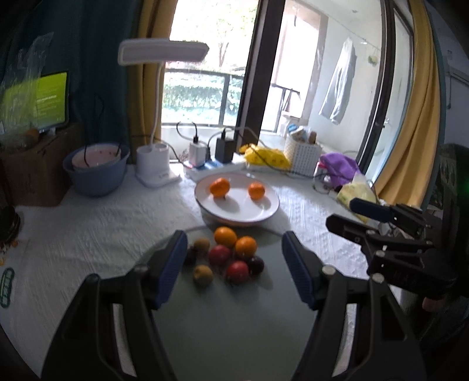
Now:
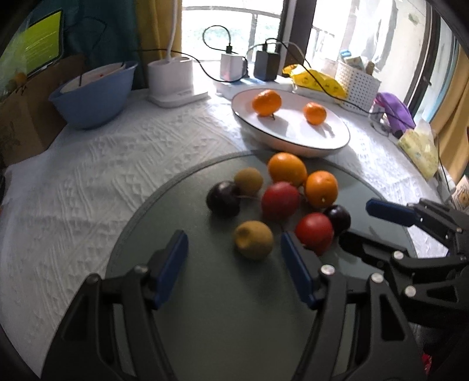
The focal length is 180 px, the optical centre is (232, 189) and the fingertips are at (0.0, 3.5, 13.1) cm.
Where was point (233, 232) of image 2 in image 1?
[192, 271]
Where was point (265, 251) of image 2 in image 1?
[209, 280]
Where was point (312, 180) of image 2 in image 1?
[239, 243]
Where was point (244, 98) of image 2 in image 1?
[204, 183]
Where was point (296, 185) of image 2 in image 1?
[229, 246]
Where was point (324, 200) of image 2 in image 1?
[244, 254]
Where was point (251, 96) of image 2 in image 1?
[209, 183]
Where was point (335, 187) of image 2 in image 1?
[253, 245]
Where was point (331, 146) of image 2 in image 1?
[261, 217]
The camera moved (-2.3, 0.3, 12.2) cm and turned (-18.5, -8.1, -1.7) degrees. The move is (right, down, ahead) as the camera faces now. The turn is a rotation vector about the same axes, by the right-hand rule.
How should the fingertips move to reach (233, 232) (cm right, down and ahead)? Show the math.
In image 1: (192, 271)
Lens distortion: too large to triangulate
Depth by eye ≈ 13.4 cm
Right of the camera = (x - centre x) * depth / focal length = (233 - 232) * 13.4 / 180 = 0.1 cm
Down from the camera = (y - centre y) * depth / focal length = (232 - 189) * 13.4 / 180 = 3.2 cm
From the fingertips = (right, down, depth) - fingertips = (0.1, 3.2, 13.4) - (0.0, 3.5, 13.1) = (0.1, -0.3, 0.3) cm
Between the fingers? yes
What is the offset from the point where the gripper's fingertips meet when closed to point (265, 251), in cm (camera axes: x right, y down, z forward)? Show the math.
In image 1: (209, 280)
Lens distortion: too large to triangulate
Depth by eye ≈ 11.1 cm
Right of the camera ≈ 2.1 cm
Down from the camera ≈ 4.0 cm
From the fingertips = (right, down, depth) - fingertips = (2.1, 4.0, 11.1) - (0.0, 3.5, 13.1) = (2.1, 0.5, -2.0) cm
Between the fingers? maybe
